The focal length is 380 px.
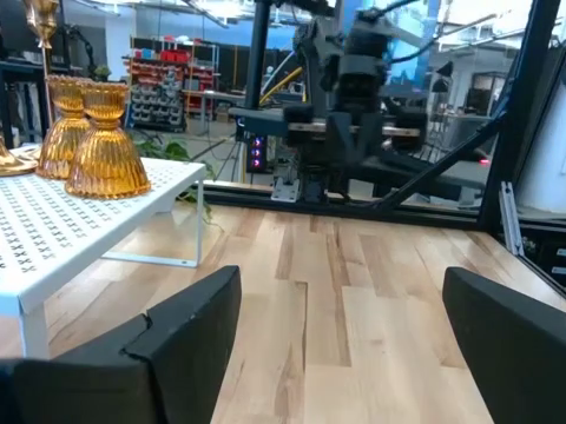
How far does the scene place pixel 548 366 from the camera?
63 mm

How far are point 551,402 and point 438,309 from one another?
44.7 centimetres

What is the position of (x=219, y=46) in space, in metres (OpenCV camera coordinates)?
(-0.544, -1.447, 3.385)

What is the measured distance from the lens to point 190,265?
525 mm

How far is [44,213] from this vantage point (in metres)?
0.299

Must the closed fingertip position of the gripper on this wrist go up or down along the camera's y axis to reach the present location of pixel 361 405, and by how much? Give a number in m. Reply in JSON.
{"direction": "down", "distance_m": 0.149}

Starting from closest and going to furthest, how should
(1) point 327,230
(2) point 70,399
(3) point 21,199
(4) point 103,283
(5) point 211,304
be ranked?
(2) point 70,399 → (5) point 211,304 → (3) point 21,199 → (4) point 103,283 → (1) point 327,230

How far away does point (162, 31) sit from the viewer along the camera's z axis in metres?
3.406

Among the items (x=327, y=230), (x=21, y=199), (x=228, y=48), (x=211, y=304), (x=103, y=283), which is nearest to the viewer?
(x=211, y=304)

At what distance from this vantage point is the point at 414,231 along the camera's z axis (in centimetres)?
69.0

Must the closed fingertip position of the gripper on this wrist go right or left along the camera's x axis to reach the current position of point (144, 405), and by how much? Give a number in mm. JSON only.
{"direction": "left", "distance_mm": 39}

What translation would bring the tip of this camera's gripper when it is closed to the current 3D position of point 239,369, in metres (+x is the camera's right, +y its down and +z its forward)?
(-0.058, 0.127, 0.249)

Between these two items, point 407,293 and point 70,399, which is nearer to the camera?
point 70,399

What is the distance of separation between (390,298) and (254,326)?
0.607 feet

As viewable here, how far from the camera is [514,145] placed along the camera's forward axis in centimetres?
69.5

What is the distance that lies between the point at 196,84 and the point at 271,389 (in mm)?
3462

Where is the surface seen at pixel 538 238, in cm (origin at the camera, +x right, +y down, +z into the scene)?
(49.8, 5.2, 70.5)

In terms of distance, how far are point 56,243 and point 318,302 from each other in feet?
0.990

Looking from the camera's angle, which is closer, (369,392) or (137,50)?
(369,392)

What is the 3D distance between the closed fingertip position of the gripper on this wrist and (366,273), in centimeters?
44.7

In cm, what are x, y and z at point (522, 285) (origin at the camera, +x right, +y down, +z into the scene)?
(35.5, 10.9, 53.7)

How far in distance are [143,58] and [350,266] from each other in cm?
341.7

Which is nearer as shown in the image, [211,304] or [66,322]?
[211,304]

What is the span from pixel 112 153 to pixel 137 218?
98mm

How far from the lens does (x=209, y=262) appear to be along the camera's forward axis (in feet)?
1.750

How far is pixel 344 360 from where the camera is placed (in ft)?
1.234

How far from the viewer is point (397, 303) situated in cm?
48.0
